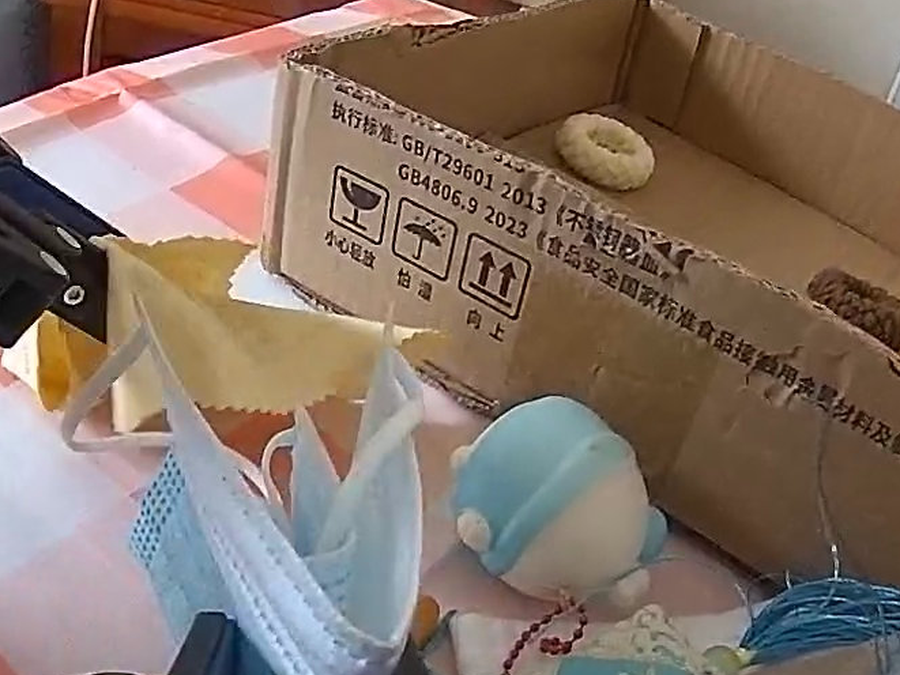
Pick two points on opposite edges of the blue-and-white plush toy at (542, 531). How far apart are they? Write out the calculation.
Physical span ≈ 4.4 cm
Opposite edges: (493, 575), (633, 451)
Span in the image = √((633 − 493)² + (575 − 451)²) = 187 px
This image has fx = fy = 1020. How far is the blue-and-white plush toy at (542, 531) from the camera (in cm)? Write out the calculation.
Depth = focal length × physical span / span in the image = 1020 × 4.4 / 187 = 24.0 cm
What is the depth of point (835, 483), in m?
0.23
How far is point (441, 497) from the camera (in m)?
0.27
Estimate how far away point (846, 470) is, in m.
0.22
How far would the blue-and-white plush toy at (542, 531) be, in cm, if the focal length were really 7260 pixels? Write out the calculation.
Depth = focal length × physical span / span in the image = 7260 × 4.4 / 187 = 170.8 cm
